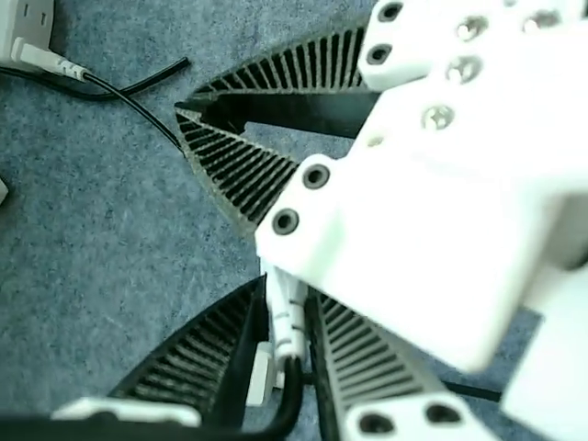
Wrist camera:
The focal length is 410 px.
Looking at this photo, would you say the spot at (x=97, y=33) is nearer to the camera than the spot at (x=512, y=254)?
no
From this vantage point, how far off is the spot at (x=175, y=273) (centimeters)? Use a full sentence.
From the lens, the spot at (x=175, y=273) is about 23.8 centimetres away.
How far away does the spot at (x=28, y=112) sit from the point where this was shot (centimeters)? Use a full sentence.
From the lens, the spot at (x=28, y=112) is about 26.2 centimetres away.
does the camera sit more than 60 centimetres from the spot at (x=73, y=295)
no
Say the depth of the spot at (x=49, y=277). Use centimeters. Use a full sentence.
The distance from the camera to the spot at (x=49, y=277) is 26.0 centimetres.
distance from camera to the spot at (x=107, y=129) (centimeters)? Use a full sentence.
The spot at (x=107, y=129) has a depth from the camera of 24.7 centimetres.
Not the pixel distance, the real one: how far is the spot at (x=49, y=277) from the spot at (x=175, y=273) (centimeters)? Use a full sentence.
The straight-line distance between the spot at (x=49, y=277) and the spot at (x=175, y=273) is 8.7 centimetres.
